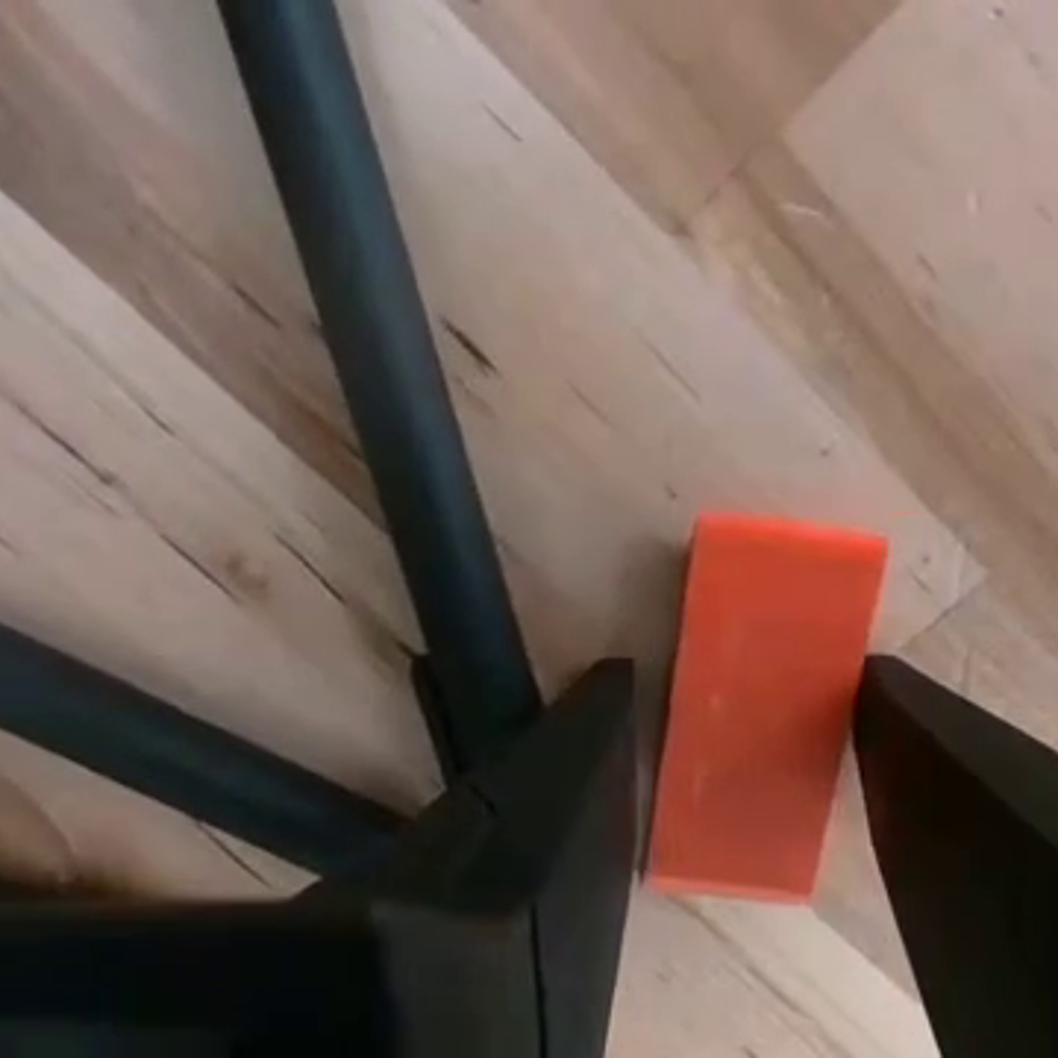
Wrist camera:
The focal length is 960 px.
- estimated width of the small red eraser: 1.7 cm
- the small red eraser range from camera: 8.7 cm
- the small red eraser estimated length: 3.8 cm
